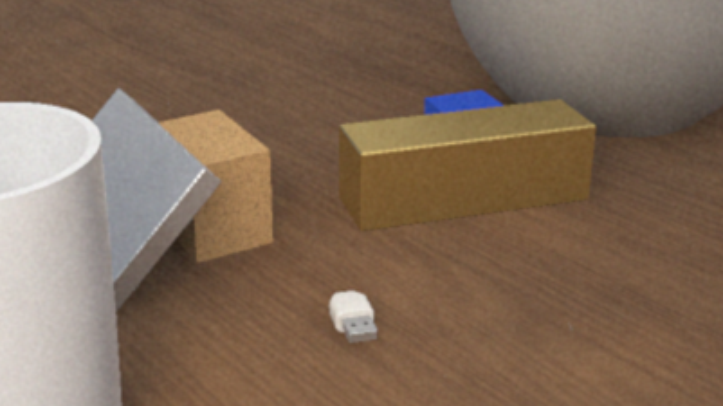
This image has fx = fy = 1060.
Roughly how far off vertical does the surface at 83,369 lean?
2 degrees

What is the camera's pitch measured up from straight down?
63 degrees

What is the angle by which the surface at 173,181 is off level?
43 degrees

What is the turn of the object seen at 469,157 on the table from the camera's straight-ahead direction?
73 degrees

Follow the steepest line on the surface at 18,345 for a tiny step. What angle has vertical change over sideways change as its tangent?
89 degrees

